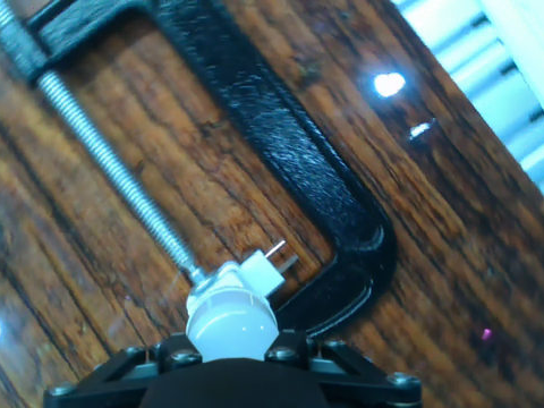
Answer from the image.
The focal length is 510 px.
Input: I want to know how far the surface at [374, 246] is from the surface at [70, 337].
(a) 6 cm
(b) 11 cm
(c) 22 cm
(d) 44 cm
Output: (c) 22 cm
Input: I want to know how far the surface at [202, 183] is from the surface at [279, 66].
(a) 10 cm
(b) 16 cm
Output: (a) 10 cm
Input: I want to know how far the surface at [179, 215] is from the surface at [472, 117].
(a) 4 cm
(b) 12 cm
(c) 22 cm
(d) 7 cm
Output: (c) 22 cm
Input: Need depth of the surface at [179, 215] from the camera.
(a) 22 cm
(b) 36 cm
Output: (b) 36 cm
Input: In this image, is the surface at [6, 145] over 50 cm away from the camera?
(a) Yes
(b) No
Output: (b) No
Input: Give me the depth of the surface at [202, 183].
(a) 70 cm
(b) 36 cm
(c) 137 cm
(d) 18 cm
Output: (b) 36 cm
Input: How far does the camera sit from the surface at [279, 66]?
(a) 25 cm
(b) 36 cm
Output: (b) 36 cm
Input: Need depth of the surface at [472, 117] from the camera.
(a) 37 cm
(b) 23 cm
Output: (a) 37 cm
